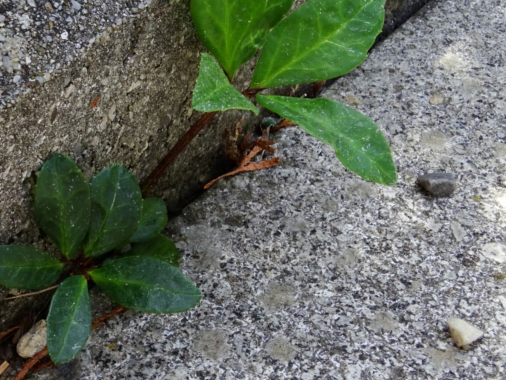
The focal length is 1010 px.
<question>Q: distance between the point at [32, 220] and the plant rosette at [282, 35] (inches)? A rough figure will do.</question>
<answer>About 5 in.</answer>
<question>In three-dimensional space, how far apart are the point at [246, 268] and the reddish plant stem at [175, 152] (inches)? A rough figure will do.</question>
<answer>About 2 in.</answer>
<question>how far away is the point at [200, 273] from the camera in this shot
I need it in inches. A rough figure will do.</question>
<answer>About 16 in.</answer>
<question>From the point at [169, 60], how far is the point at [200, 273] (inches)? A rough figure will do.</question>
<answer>About 3 in.</answer>
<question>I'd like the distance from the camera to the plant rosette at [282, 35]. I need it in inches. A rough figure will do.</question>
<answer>About 15 in.</answer>
